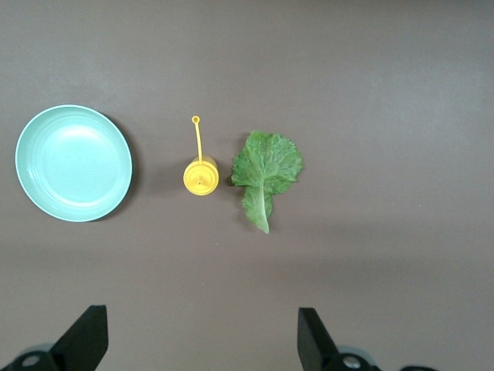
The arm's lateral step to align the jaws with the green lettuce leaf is 0.087 meters to the right.
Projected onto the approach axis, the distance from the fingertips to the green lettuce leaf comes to 0.407 meters.
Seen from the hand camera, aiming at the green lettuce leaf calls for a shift up.
